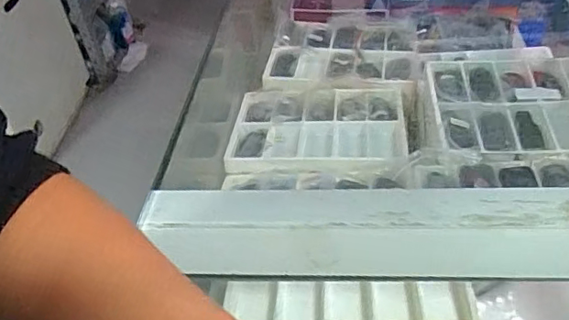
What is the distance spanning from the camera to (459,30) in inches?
41.48

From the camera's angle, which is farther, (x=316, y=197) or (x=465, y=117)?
(x=465, y=117)

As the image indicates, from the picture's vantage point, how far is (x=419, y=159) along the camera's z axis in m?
0.671

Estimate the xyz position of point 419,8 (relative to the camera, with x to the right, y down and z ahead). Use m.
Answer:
(0.287, -0.323, 1.138)

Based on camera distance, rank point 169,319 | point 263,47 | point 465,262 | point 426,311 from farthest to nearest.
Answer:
point 263,47, point 426,311, point 465,262, point 169,319

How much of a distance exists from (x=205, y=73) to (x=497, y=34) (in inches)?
22.58

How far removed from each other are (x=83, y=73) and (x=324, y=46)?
4.830 feet

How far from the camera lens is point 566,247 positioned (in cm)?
40.5

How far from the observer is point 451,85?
0.735 metres

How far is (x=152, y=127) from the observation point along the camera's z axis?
7.301 feet

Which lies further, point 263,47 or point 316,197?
point 263,47

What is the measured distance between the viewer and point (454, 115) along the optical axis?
2.291 feet

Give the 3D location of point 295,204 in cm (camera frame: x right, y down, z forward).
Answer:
(1.0, 3.8, 47.0)

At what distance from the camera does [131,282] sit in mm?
257

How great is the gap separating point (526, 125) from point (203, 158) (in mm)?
421

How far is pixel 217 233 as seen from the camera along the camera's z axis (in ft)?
1.496

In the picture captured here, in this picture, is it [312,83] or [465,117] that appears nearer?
[465,117]

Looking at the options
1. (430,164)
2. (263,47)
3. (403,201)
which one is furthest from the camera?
(263,47)

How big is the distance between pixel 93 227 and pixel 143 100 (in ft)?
6.753

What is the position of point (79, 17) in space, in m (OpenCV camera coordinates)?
(-0.766, -0.534, 2.081)

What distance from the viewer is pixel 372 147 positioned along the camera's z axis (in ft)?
2.515

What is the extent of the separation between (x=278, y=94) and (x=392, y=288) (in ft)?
1.288

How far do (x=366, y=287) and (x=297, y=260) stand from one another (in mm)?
139
